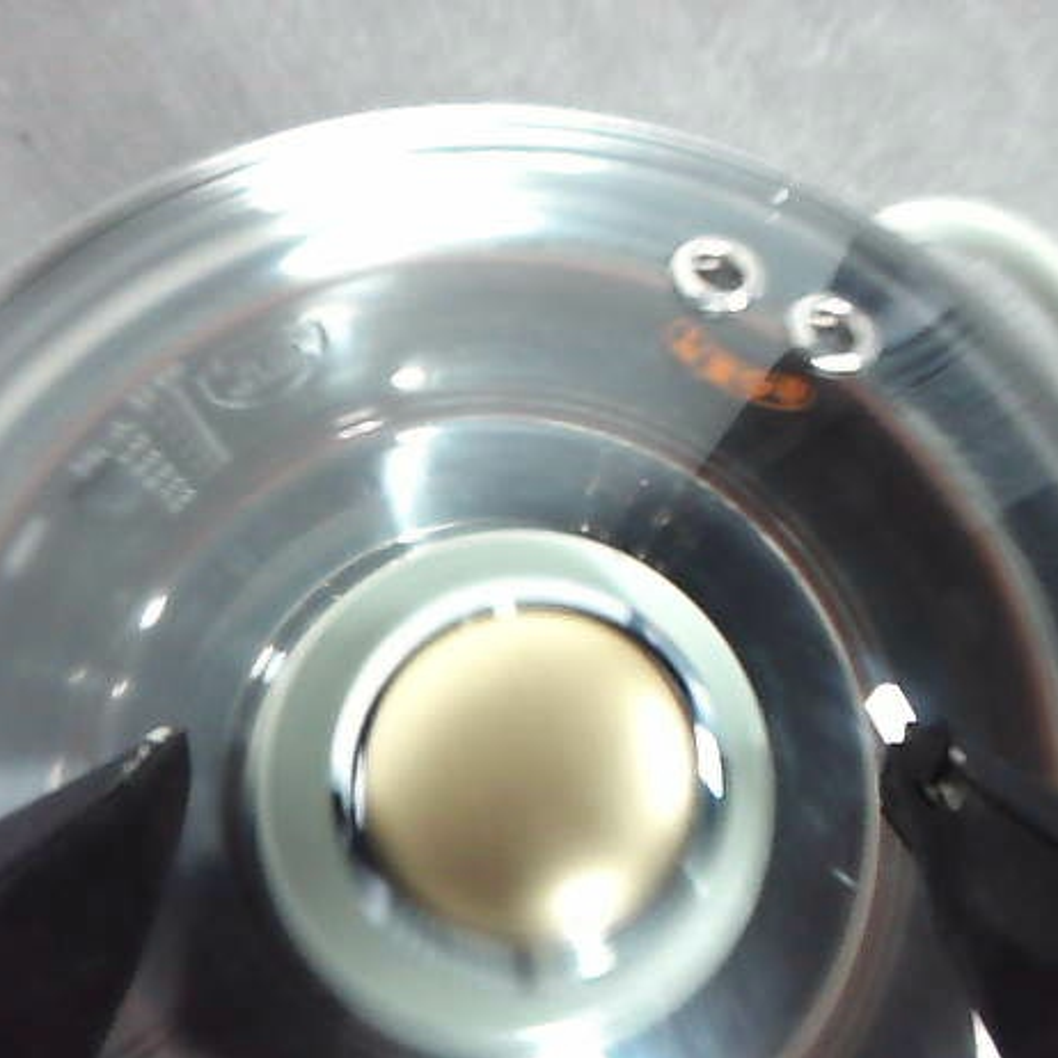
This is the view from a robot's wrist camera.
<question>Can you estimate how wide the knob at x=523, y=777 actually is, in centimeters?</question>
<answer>About 4 centimeters.</answer>
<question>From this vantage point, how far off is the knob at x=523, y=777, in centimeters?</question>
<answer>About 12 centimeters.</answer>
